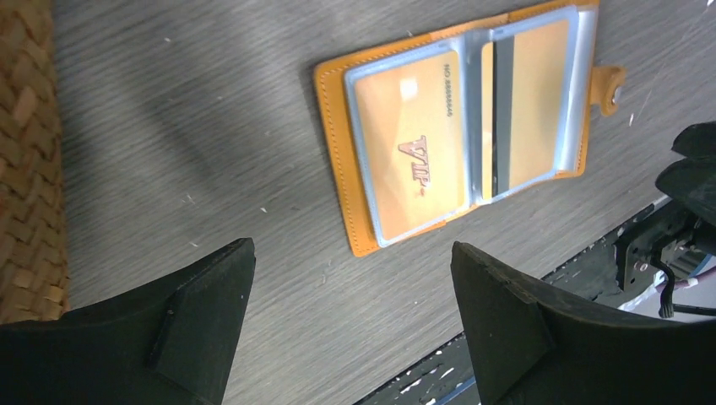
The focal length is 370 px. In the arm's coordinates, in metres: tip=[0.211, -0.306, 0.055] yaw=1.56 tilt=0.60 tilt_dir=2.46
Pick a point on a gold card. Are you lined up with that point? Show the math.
Gold card: pixel (409, 99)
Where the gripper would land if lowered straight down: (319, 209)
Error right in the image ≈ 0.040 m
Error up in the image ≈ 0.053 m
Image right, in the arm's axes = (cos(yaw), sin(yaw)) = (cos(1.56), sin(1.56)) = (0.011, 1.000)
Image up, in the arm's axes = (-sin(yaw), cos(yaw)) = (-1.000, 0.011)
Move = error right × image right + error up × image up = 0.040 × (0.011, 1.000) + 0.053 × (-1.000, 0.011) = (-0.053, 0.041) m
New position = tip + move = (0.211, -0.306) + (-0.053, 0.041) = (0.158, -0.265) m
Length of the move = √((-0.053)² + 0.041²) = 0.067 m
Lined up (within 0.02 m)? 0.067 ≥ 0.02, so no
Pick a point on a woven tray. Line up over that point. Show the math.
Woven tray: pixel (33, 256)
Where the gripper would land if lowered straight down: (319, 209)
Error right in the image ≈ -0.102 m
Error up in the image ≈ 0.017 m, after correcting for the viewing angle (in raw pixels, the point is below the landing spot)
Image right, in the arm's axes = (cos(yaw), sin(yaw)) = (cos(1.56), sin(1.56)) = (0.011, 1.000)
Image up, in the arm's axes = (-sin(yaw), cos(yaw)) = (-1.000, 0.011)
Move = error right × image right + error up × image up = -0.102 × (0.011, 1.000) + 0.017 × (-1.000, 0.011) = (-0.018, -0.102) m
New position = tip + move = (0.211, -0.306) + (-0.018, -0.102) = (0.193, -0.408) m
Length of the move = √((-0.018)² + (-0.102)²) = 0.104 m
Lined up already (within 0.02 m)? 0.104 ≥ 0.02, so no
